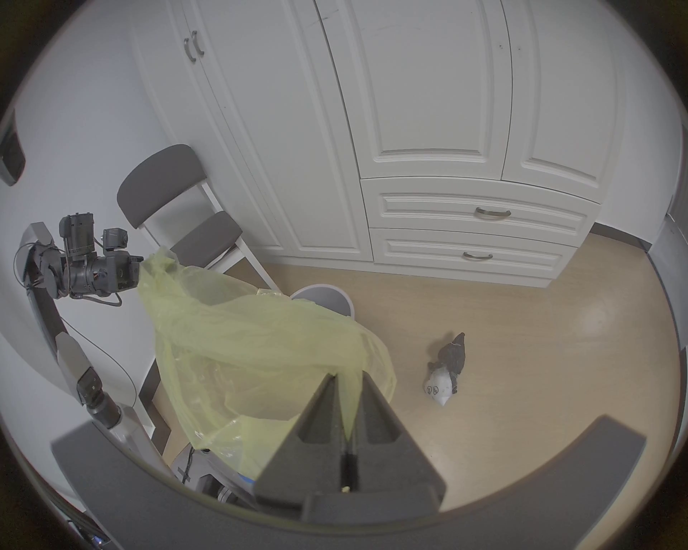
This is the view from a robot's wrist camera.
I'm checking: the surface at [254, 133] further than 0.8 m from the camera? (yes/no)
No
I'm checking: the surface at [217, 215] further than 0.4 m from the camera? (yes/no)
Yes
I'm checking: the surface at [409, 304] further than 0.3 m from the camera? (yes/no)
Yes
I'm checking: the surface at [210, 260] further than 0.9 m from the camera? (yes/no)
No
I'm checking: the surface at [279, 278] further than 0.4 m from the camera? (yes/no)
Yes
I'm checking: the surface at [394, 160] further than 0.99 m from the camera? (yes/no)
No
